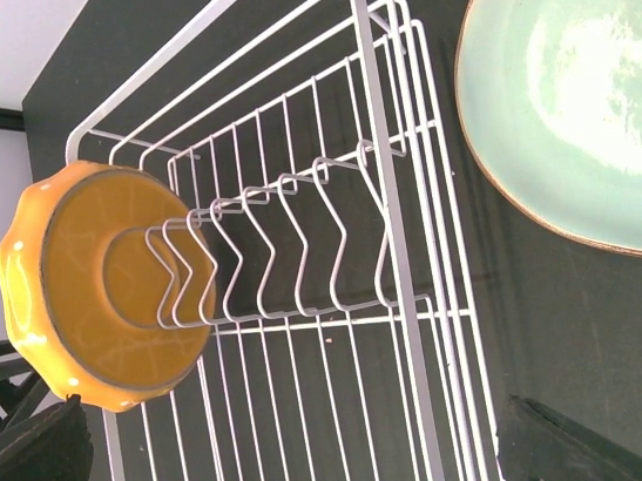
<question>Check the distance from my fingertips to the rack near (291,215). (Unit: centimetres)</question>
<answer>Estimated at 28.6 centimetres.</answer>
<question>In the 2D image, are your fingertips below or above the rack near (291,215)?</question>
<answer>In the 2D image, the fingertips are below the rack near (291,215).</answer>
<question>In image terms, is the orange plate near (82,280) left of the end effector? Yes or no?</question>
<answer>yes</answer>
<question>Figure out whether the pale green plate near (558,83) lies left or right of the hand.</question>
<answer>Hmm, right.</answer>
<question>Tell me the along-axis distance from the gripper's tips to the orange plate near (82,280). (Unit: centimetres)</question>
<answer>About 19.8 centimetres along the axis.</answer>
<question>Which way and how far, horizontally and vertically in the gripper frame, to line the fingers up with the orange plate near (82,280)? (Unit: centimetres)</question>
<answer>Go 13.9 centimetres to the left and 7.3 centimetres down.</answer>
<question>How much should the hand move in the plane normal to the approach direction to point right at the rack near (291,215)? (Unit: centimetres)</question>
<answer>In the gripper's own frame, pointing the fingers straight at the rack near (291,215) calls for a shift of 0.1 centimetres to the right and 5.5 centimetres down.</answer>
